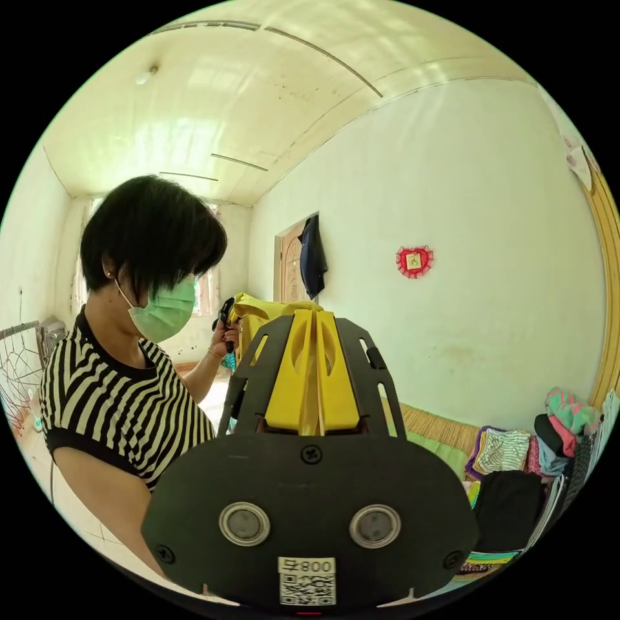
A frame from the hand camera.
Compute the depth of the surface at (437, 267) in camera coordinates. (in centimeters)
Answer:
Approximately 110.5 centimeters.
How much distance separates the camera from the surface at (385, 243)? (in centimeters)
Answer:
Approximately 143.4 centimeters.
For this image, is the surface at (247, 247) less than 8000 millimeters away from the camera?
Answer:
Yes.
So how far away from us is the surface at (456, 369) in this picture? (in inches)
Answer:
Approximately 39.2 inches.
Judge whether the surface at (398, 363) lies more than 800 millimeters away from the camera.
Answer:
Yes.
